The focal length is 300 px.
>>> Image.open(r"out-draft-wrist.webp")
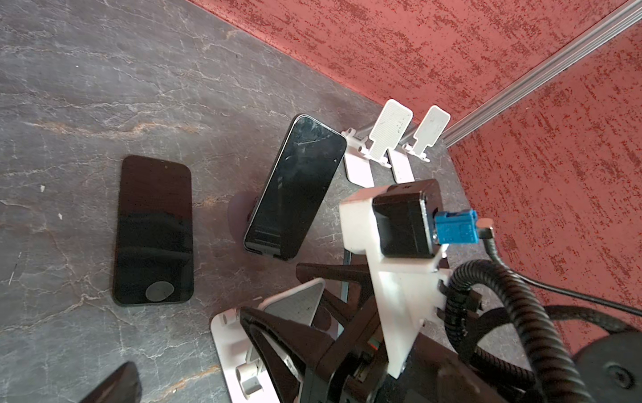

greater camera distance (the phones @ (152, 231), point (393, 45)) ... Point (393, 45)
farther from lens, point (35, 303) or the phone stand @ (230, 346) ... The phone stand @ (230, 346)
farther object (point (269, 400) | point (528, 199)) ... Point (528, 199)
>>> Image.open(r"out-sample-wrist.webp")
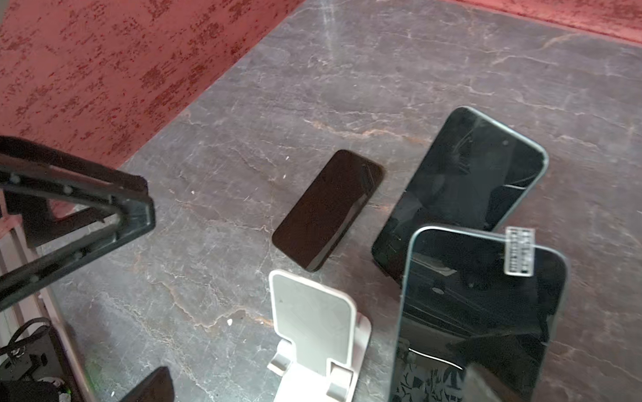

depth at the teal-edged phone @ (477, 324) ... 15.6 cm
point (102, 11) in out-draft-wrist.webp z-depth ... 36.6 cm
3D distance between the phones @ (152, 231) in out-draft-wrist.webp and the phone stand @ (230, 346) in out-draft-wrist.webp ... 13.5 cm
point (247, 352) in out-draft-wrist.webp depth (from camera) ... 29.8 cm
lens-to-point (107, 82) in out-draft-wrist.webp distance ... 33.0 cm
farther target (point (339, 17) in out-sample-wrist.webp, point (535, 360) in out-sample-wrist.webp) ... Point (339, 17) in out-sample-wrist.webp
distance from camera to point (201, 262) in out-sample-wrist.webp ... 36.4 cm
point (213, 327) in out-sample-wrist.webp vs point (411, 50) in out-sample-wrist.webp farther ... Point (411, 50) in out-sample-wrist.webp
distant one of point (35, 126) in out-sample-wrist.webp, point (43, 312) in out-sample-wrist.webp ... Point (35, 126) in out-sample-wrist.webp
